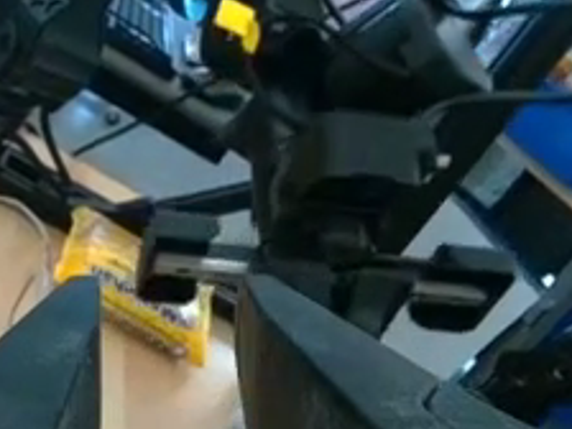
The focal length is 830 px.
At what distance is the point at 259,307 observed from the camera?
0.097 metres

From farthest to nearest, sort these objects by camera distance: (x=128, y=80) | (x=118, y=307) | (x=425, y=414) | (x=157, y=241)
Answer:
(x=128, y=80) → (x=118, y=307) → (x=157, y=241) → (x=425, y=414)

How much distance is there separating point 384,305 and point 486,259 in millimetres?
63

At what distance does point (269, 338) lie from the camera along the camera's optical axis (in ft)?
0.304

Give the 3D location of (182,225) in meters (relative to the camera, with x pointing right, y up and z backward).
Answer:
(-0.050, -0.005, -0.392)

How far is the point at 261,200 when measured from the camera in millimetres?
440

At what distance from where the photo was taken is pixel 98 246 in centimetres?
67.0

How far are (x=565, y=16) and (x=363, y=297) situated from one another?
393 mm

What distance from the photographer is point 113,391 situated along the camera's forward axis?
57.6cm

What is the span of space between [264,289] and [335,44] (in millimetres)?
369

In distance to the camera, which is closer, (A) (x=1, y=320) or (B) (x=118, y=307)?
(A) (x=1, y=320)

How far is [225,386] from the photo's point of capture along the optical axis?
26.97 inches

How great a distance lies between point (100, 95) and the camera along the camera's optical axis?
1072 millimetres

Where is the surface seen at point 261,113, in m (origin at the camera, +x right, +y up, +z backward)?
(-0.015, 0.057, -0.472)

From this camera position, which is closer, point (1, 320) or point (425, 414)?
point (425, 414)

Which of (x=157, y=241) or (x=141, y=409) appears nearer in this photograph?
(x=157, y=241)

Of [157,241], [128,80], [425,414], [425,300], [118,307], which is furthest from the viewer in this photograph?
[128,80]

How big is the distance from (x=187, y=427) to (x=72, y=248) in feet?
0.554

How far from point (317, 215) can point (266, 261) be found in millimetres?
35

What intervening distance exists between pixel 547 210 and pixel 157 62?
6.783 feet

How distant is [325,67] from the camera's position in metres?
0.460

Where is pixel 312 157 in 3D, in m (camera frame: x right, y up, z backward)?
(0.011, 0.027, -0.405)

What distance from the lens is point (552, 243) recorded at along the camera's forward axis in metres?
2.894
